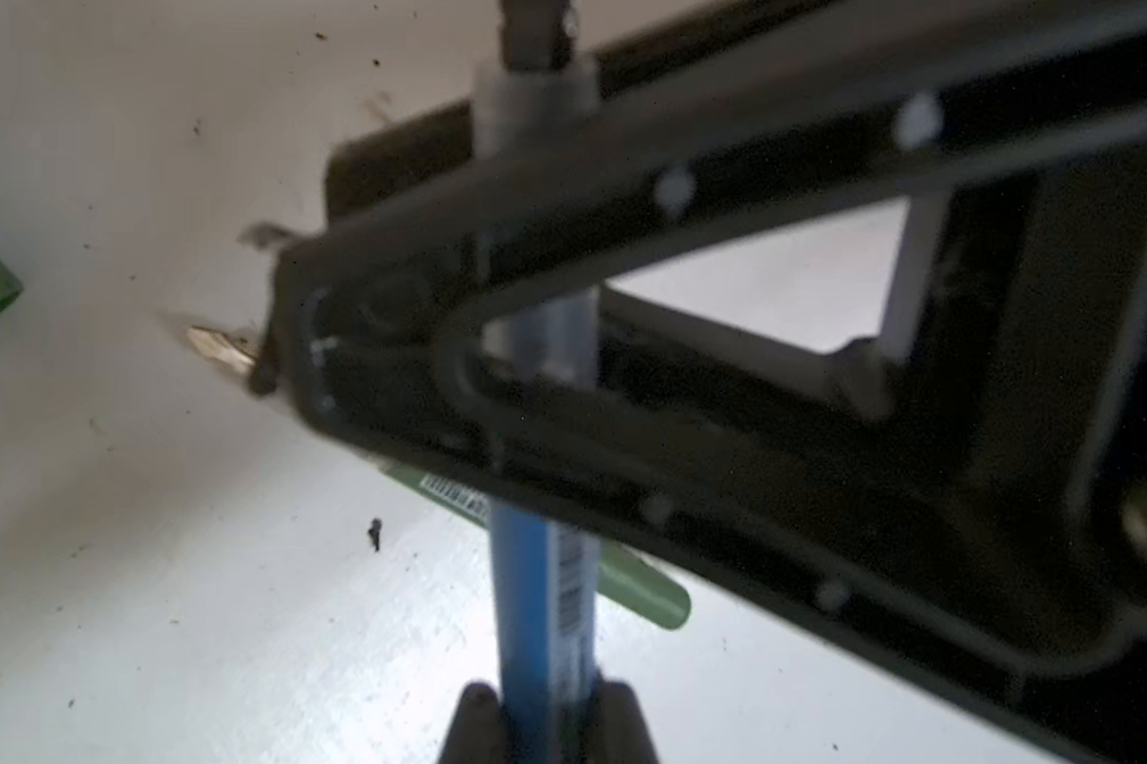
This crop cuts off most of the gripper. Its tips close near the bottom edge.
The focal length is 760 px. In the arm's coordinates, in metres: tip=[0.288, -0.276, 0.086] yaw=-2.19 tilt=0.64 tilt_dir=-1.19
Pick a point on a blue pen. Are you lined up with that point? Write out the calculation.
Blue pen: pixel (539, 557)
Going straight down, the gripper lands at: (543, 734)
Gap right in the picture: about -0.006 m
Gap up in the picture: about 0.024 m
Picture right, in the arm's axes = (cos(yaw), sin(yaw)) = (cos(-2.19), sin(-2.19)) = (-0.580, -0.814)
Picture up, in the arm's axes = (-sin(yaw), cos(yaw)) = (0.814, -0.580)
Move = gap right * picture right + gap up * picture up = -0.006 * (-0.580, -0.814) + 0.024 * (0.814, -0.580) = (0.023, -0.009) m
Goal = tip + move = (0.288, -0.276) + (0.023, -0.009) = (0.311, -0.285) m
Length of the move = sqrt(0.023^2 + (-0.009)^2) = 0.025 m
Lined up (within 0.02 m)? 0.025 >= 0.02, so no
